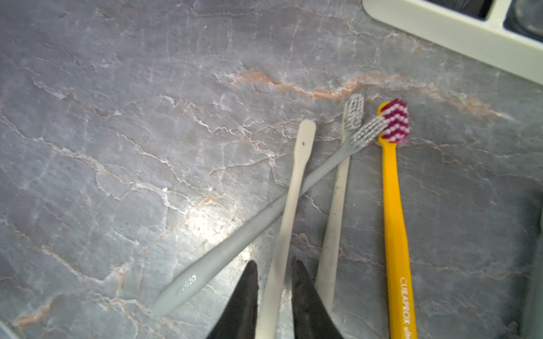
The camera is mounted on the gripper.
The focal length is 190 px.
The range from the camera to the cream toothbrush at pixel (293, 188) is 115 millimeters.
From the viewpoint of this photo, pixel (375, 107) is 124 millimeters away.
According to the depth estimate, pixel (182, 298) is 130 millimeters from the camera.
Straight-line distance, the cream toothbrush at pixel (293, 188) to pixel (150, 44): 149 millimeters.
